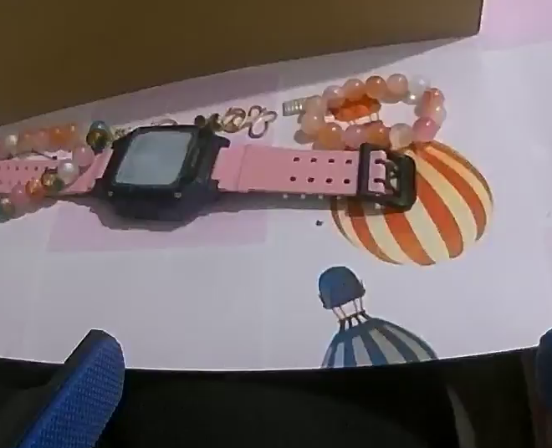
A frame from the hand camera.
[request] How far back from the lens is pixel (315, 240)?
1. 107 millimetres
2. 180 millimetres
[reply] 2
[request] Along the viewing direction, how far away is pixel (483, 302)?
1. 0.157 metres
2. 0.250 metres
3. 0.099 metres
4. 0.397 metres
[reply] 1
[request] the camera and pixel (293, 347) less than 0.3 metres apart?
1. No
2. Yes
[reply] 2
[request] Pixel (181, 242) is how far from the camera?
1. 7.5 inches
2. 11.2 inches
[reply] 1
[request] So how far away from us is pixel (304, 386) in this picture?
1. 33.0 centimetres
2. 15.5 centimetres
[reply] 2
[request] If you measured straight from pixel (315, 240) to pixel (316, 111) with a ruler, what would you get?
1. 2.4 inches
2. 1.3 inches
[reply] 1
